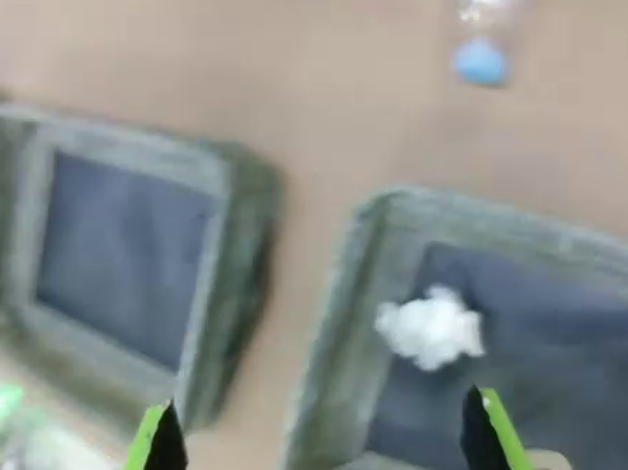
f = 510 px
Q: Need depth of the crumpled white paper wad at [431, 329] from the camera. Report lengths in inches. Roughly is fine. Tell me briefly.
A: Roughly 12 in.
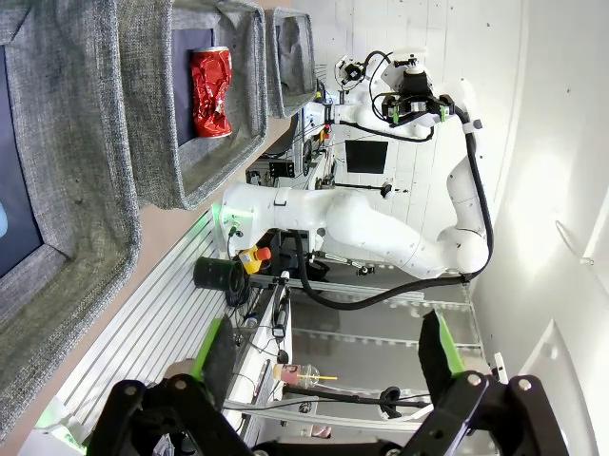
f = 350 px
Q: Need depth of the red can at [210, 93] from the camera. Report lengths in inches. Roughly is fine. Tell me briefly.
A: Roughly 17 in.
